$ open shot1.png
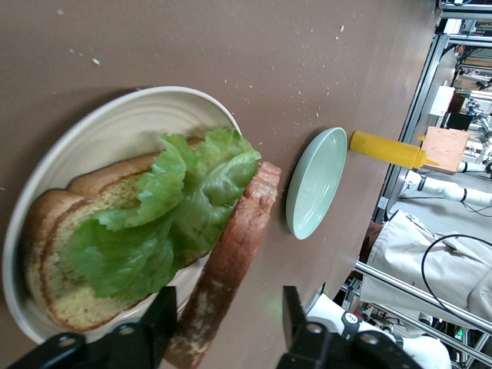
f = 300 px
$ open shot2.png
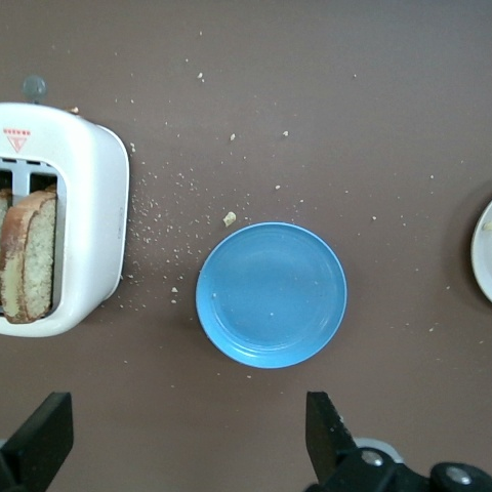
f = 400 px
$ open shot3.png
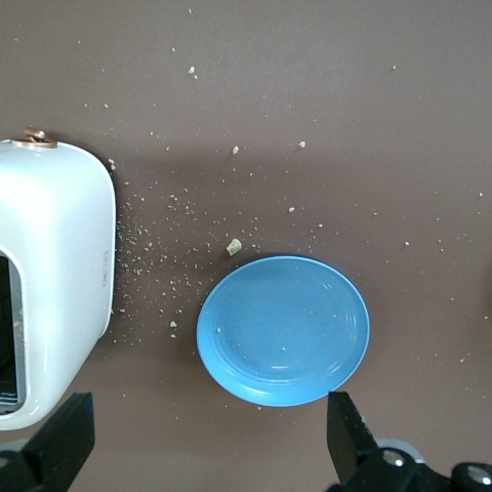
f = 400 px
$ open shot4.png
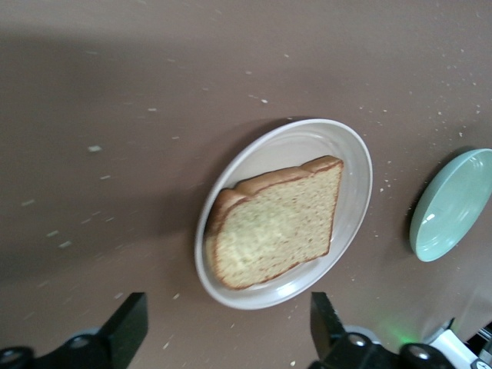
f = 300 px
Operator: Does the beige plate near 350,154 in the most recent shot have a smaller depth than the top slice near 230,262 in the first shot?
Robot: no
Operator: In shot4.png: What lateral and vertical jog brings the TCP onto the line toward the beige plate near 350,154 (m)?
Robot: right by 0.111 meters / up by 0.083 meters
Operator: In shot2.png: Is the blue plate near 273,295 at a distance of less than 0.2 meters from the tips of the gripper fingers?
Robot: no
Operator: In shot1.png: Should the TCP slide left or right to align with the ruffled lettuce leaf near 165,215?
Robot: left
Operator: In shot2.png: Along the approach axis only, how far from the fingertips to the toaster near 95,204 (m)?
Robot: ~0.221 meters
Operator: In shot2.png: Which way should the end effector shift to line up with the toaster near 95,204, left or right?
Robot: left
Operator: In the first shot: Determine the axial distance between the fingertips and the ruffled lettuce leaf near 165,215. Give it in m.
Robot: ~0.041 meters
